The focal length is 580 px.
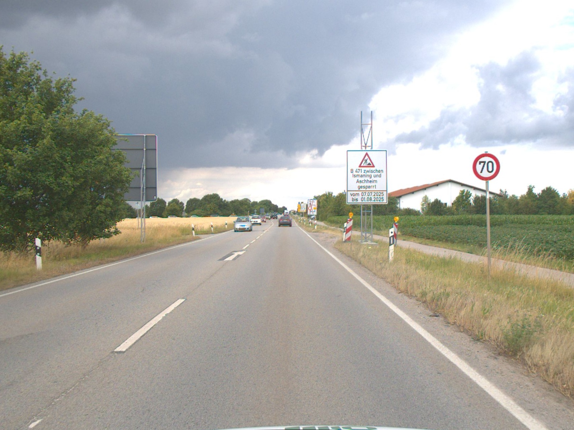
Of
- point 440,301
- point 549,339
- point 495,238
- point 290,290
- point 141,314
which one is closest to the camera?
point 549,339

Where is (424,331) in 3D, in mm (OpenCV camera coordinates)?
(1778, 1449, 7481)

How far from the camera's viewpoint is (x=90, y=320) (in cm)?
848

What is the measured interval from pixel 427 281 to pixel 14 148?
1406 centimetres

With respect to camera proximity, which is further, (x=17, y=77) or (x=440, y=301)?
(x=17, y=77)

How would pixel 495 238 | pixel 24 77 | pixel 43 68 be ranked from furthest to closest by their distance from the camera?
1. pixel 495 238
2. pixel 43 68
3. pixel 24 77

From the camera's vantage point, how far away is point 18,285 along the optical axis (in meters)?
13.4

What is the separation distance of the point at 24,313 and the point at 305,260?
11.2m

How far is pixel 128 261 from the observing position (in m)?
20.1

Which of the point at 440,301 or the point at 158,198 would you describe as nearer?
the point at 440,301

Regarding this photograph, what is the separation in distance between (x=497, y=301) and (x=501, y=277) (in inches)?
149

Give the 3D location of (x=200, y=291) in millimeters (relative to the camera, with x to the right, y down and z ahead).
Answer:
(-1703, 1429, 11411)

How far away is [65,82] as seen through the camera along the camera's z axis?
2156 cm

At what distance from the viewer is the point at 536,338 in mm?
6134

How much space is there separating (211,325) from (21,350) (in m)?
2.37

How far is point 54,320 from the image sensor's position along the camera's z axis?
27.8ft

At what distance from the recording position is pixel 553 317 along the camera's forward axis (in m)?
7.01

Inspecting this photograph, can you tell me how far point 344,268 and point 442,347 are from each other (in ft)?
31.9

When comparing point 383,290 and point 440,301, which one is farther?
point 383,290

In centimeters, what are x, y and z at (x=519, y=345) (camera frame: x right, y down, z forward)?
(246, 132, 608)

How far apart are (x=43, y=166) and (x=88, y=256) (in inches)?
135

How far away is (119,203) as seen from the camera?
85.4 ft

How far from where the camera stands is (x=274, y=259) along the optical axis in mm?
19221
